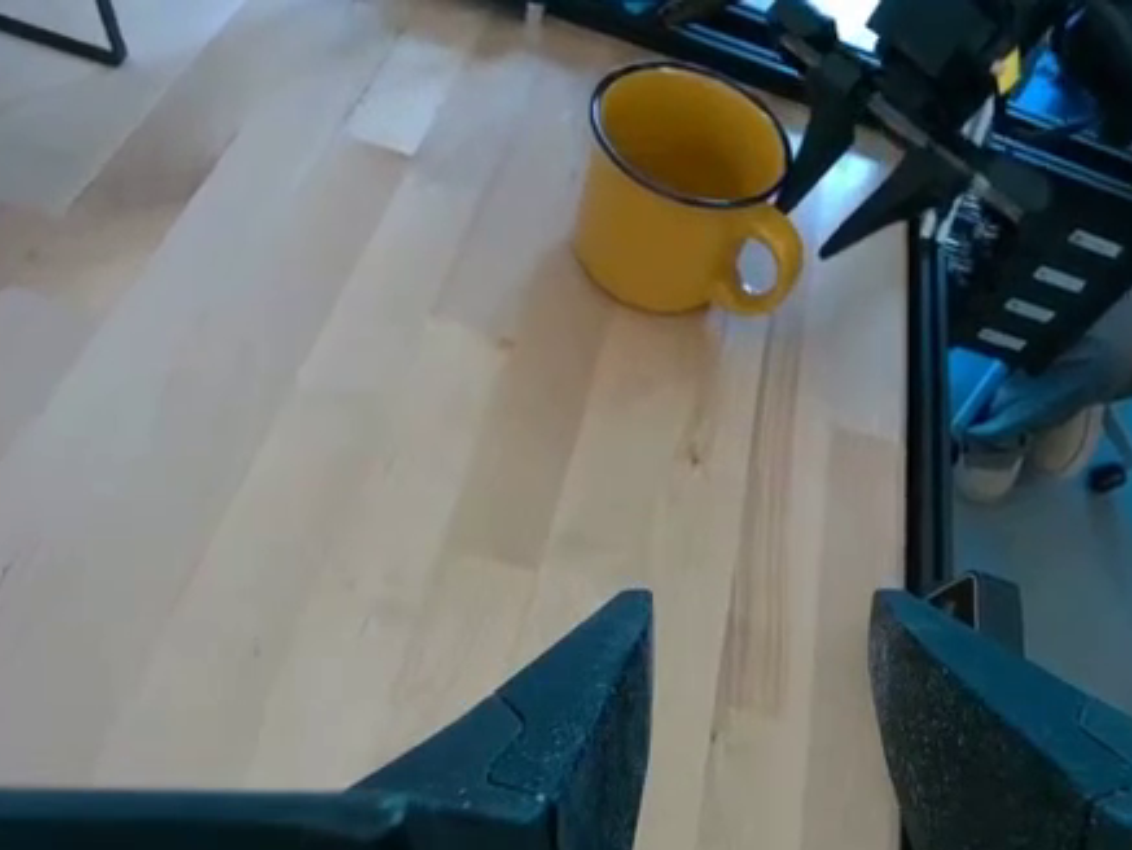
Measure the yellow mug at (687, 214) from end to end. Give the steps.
Actual size ~ 13.7 cm
Endpoints: (687, 66), (687, 309)
Apparent size = 309 - 66 = 243 px
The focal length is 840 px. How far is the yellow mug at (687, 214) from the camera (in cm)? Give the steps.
Distance = focal length * actual size / apparent size = 840 * 13.7 / 243 = 47.4 cm
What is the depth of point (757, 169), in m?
0.479
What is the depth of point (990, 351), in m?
0.826
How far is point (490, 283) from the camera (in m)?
0.483
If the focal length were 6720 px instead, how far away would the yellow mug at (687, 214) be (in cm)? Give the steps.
Distance = focal length * actual size / apparent size = 6720 * 13.7 / 243 = 378.9 cm
